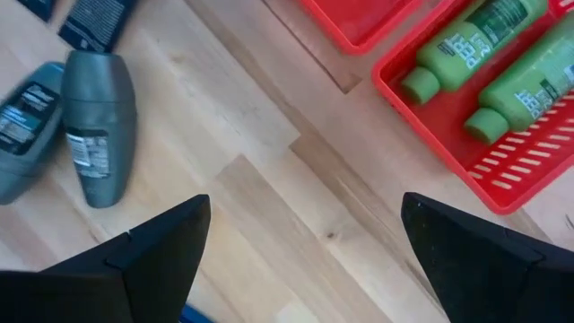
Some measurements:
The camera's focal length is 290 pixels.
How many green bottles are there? There are two green bottles.
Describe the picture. A gripper's two dark fingers are over a wooden surface with grey-blue bottles on the left and green bottles in a red basket on the right.
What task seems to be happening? Sorting bottles into baskets
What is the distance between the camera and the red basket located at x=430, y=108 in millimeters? It's about 210 millimeters away.
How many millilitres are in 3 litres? 3000 millilitres
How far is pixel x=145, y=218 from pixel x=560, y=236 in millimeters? Roughly 320 millimeters.
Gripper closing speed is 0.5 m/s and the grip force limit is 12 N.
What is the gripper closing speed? 0.5 m/s
